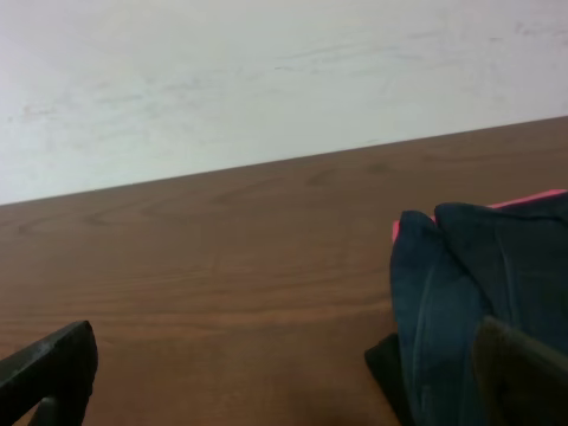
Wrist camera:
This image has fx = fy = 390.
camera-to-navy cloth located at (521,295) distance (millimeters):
268
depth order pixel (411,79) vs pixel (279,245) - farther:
pixel (411,79)
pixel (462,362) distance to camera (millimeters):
230
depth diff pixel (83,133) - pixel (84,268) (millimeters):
155
